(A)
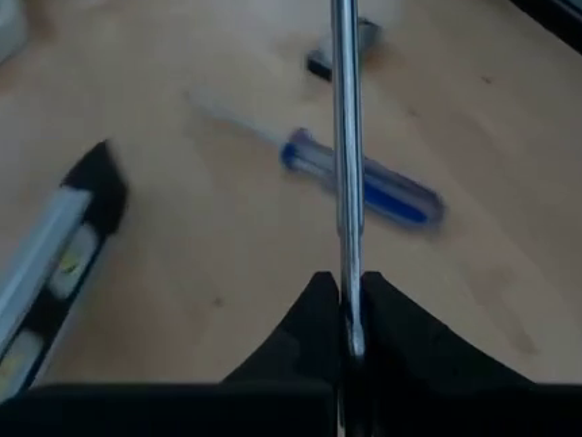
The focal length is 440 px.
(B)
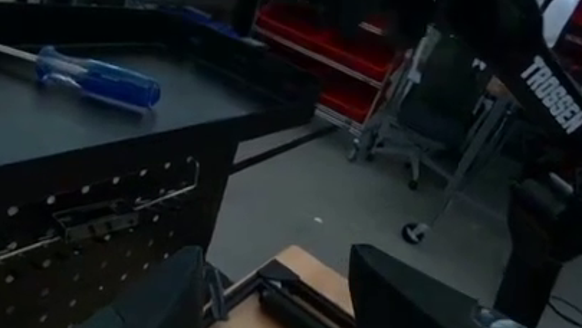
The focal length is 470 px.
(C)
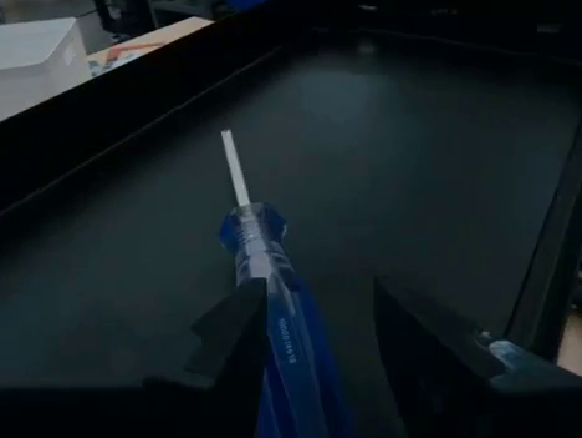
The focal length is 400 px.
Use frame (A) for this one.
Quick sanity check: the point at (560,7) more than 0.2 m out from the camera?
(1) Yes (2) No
(1) Yes
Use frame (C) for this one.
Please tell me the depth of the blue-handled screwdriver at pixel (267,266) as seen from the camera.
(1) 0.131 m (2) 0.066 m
(1) 0.131 m
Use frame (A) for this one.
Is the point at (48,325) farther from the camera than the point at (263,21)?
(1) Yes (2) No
(2) No
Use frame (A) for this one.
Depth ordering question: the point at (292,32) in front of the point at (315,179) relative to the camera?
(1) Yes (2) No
(2) No
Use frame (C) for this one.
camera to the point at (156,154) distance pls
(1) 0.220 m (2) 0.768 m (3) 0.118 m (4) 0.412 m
(1) 0.220 m
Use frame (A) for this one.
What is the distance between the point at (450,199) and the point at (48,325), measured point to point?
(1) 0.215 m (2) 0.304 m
(1) 0.215 m
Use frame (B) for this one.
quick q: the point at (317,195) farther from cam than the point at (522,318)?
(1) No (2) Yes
(2) Yes
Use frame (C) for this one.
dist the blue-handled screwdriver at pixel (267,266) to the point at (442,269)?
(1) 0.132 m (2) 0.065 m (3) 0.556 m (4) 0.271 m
(2) 0.065 m
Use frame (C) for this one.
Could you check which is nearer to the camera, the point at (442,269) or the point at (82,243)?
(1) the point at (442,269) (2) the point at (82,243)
(1) the point at (442,269)
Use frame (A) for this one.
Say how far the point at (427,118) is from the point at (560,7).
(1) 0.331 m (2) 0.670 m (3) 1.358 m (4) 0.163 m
(4) 0.163 m
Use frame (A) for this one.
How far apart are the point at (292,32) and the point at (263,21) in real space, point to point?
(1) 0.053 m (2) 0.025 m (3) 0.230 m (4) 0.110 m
(2) 0.025 m
